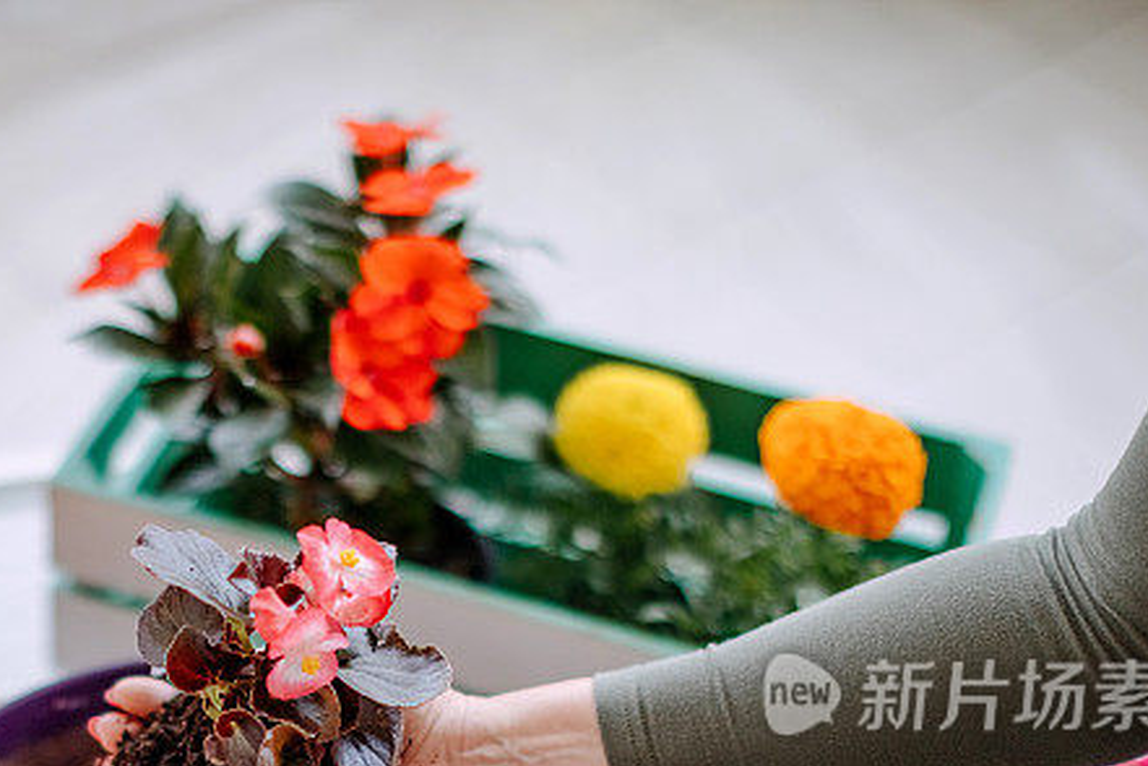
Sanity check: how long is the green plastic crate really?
1.5 ft

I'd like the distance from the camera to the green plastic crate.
4.1 ft

